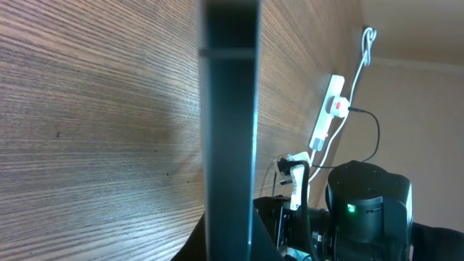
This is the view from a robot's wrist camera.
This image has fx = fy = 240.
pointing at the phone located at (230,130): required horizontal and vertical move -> right by 0.0 inches / up by 1.9 inches
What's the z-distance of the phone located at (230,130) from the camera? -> roughly 2.0 inches
